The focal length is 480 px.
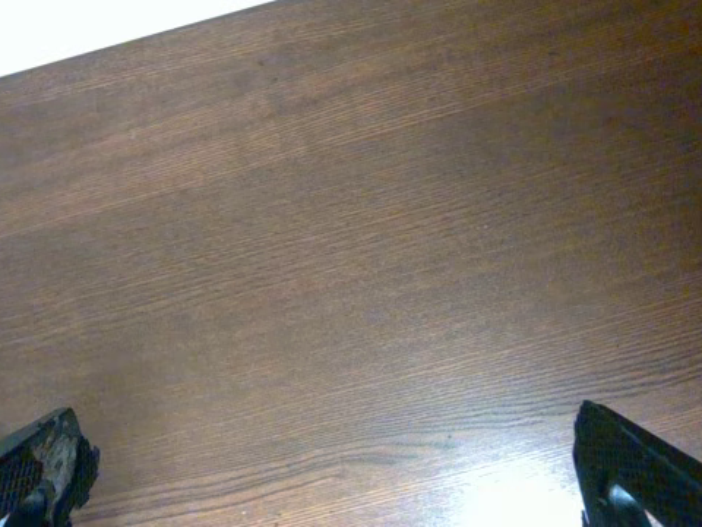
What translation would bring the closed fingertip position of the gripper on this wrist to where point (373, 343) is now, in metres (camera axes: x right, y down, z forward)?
(0.027, 0.033, 0.311)

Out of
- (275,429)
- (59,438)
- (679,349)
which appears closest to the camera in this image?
(59,438)

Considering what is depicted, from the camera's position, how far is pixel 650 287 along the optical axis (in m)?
0.423

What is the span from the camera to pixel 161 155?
0.410m

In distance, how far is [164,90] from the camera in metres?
0.416

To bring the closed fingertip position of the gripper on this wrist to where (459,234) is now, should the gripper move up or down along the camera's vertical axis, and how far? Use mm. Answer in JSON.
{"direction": "up", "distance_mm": 59}

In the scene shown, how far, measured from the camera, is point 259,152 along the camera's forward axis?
41.6 centimetres

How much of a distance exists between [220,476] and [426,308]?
224mm

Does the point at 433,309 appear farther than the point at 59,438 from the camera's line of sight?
Yes

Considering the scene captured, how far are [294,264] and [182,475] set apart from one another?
0.201m

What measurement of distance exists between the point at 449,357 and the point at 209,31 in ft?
1.186

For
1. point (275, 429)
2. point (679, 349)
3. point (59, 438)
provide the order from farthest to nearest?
point (679, 349) > point (275, 429) > point (59, 438)

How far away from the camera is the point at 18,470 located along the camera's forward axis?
66 millimetres

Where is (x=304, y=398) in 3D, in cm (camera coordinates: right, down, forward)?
(-3.9, 11.4, 39.8)

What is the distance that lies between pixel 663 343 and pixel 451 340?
178 mm

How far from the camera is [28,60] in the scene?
41.0 cm

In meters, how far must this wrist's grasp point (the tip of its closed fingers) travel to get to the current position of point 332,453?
0.325

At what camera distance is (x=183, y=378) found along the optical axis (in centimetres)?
39.4

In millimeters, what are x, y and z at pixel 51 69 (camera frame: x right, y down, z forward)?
(-276, -179, 412)

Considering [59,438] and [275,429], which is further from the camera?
[275,429]

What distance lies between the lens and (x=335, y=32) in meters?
0.430

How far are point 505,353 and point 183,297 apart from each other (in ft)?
0.911

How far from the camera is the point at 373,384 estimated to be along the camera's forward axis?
402 millimetres

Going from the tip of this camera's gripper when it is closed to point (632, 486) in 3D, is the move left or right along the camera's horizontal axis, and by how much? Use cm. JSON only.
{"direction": "right", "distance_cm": 5.2}

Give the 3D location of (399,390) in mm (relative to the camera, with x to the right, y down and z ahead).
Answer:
(40, 106, 403)

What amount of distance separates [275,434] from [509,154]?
12.36 inches

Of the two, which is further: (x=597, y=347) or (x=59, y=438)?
(x=597, y=347)
